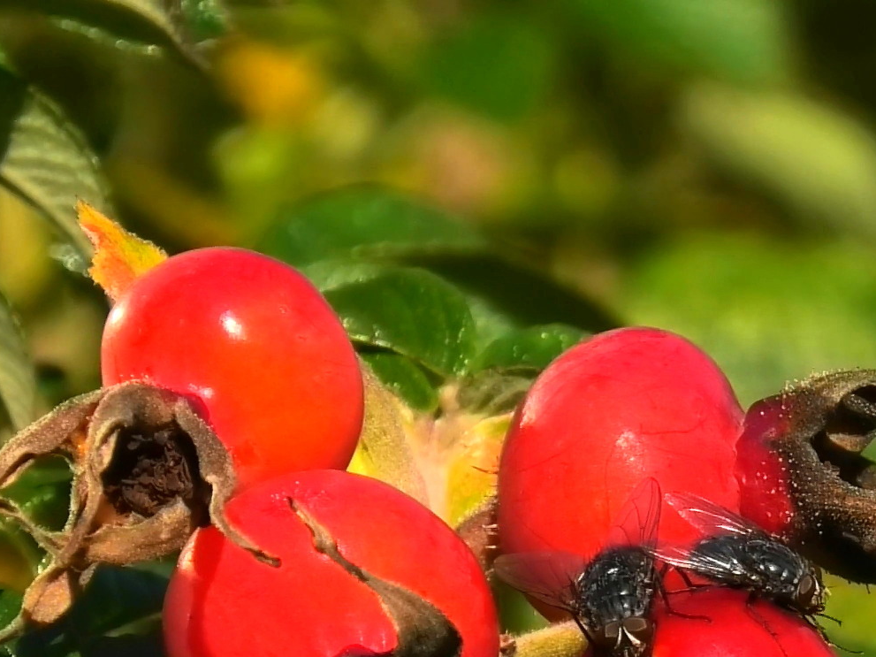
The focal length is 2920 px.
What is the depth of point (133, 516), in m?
0.168
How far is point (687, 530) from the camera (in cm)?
17.4
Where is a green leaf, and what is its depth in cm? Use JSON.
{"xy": [363, 228], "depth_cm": 23.9}
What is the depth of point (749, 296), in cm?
34.5
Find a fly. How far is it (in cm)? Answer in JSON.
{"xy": [603, 582], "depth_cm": 16.7}
